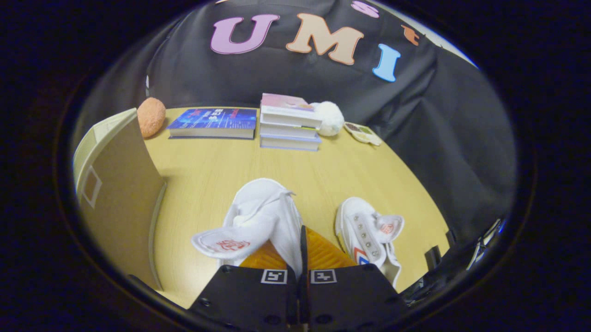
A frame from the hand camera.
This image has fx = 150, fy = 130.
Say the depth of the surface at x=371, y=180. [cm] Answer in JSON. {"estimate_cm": 38.1}
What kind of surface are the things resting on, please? A light wooden tabletop
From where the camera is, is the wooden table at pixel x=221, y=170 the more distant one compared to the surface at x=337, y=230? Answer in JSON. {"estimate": true}
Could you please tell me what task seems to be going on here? The gripper seems to be handling or arranging a pair of white shoes.
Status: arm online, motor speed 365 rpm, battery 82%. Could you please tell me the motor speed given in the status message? The motor speed is 365 rpm.
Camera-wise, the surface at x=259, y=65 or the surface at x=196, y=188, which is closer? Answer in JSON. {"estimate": "surface at x=196, y=188"}
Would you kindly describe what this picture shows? A fisheye view from above a gripper shows two white shoes on a light wooden table, with books, a round orange-brown object and a white fluffy-looking object behind them, and colourful letters on a dark cloth backdrop.
